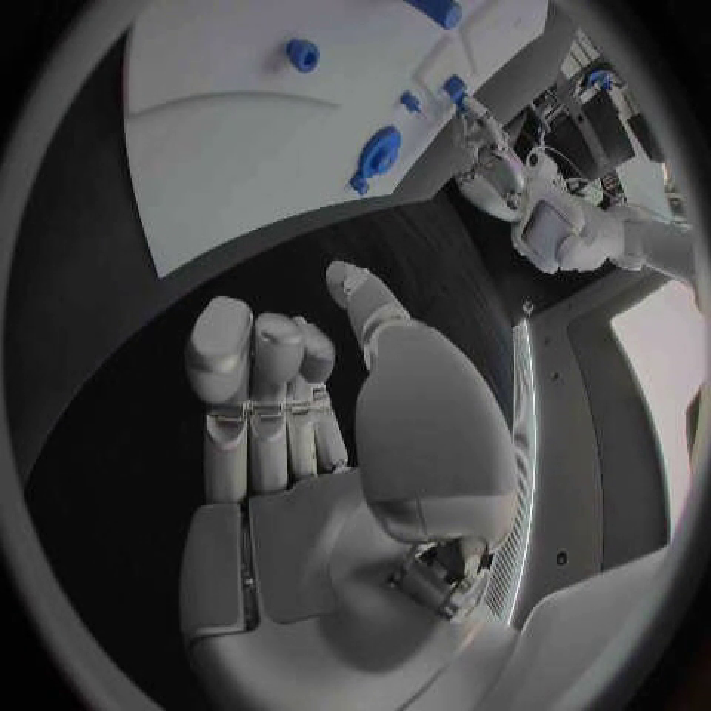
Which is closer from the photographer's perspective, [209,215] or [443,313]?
[209,215]

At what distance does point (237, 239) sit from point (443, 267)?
5.126 ft

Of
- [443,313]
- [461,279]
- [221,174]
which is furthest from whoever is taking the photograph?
[461,279]

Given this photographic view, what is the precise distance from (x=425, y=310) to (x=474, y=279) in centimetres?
113.8

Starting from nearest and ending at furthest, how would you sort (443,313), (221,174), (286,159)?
(221,174)
(286,159)
(443,313)

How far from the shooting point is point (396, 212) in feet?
4.021

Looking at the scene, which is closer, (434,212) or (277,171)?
(277,171)

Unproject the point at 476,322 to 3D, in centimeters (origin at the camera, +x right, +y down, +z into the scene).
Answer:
(109.0, -22.6, 151.6)

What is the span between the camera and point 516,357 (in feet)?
6.527

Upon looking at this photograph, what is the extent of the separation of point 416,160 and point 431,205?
1744 millimetres

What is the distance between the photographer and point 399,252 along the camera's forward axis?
111.8 cm

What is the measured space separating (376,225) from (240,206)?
1.092 metres

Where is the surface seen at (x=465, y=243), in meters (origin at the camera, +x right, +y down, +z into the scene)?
(1.320, -1.016, 1.920)

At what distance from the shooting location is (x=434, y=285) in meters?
1.249

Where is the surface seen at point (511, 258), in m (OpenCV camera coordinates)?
(2.139, -1.022, 2.012)

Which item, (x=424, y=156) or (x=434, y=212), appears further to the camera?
(x=434, y=212)

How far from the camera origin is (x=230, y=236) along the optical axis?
0.150m

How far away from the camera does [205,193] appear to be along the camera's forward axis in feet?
0.317

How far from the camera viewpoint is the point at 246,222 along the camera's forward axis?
15.4cm

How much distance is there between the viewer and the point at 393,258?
42.08 inches

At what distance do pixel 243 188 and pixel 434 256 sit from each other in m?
1.519

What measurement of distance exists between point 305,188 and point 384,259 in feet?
3.003

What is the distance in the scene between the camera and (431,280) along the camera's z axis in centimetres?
123.9
